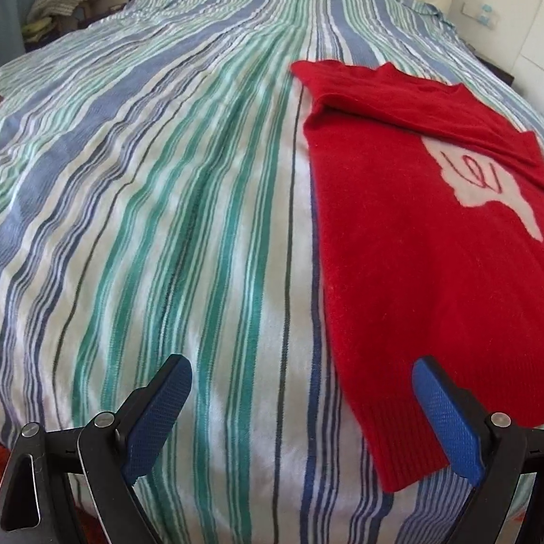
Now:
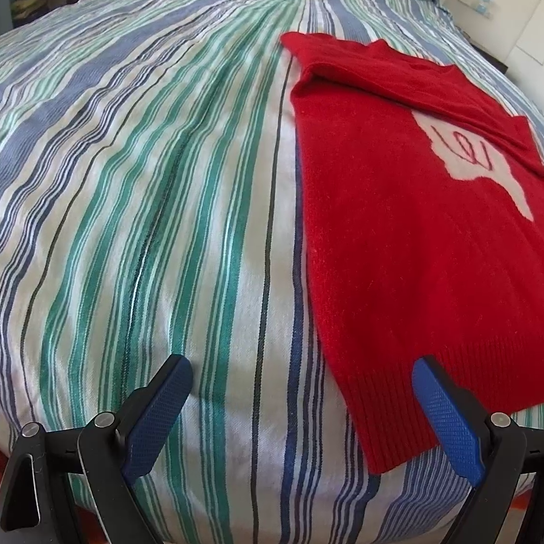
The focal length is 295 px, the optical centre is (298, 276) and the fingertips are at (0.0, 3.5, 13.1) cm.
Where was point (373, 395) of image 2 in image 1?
[387, 420]
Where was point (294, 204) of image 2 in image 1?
[311, 241]
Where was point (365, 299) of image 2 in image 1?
[379, 331]
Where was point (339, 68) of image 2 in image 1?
[350, 99]
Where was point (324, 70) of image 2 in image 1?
[335, 101]
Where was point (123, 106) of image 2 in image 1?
[141, 142]
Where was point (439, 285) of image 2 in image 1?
[450, 314]
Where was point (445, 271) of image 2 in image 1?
[456, 300]
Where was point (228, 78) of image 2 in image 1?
[242, 111]
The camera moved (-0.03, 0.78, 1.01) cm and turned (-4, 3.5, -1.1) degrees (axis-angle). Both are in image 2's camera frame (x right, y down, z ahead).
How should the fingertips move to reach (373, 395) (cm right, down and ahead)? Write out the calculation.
Match in image 1: (387, 420)
Lens distortion: too large to triangulate
Estimated depth ≈ 11.9 cm
Right of the camera ≈ 3.3 cm
Down from the camera ≈ 5.2 cm
From the fingertips = (right, down, depth) - fingertips = (3.3, 5.2, 11.9) - (0.0, 3.5, 13.1) = (3.3, 1.7, -1.2) cm
Between the fingers? maybe
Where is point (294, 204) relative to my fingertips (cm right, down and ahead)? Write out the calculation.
Match in image 1: (311, 241)
Lens distortion: too large to triangulate
Estimated depth ≈ 16.1 cm
Right of the camera = (x - centre x) × depth / focal length = (294 - 298) × 16.1 / 295 = -0.2 cm
Down from the camera = (y - centre y) × depth / focal length = (204 - 276) × 16.1 / 295 = -3.9 cm
From the fingertips = (right, down, depth) - fingertips = (-0.2, -3.9, 16.1) - (0.0, 3.5, 13.1) = (-0.2, -7.4, 3.0) cm
Between the fingers? no
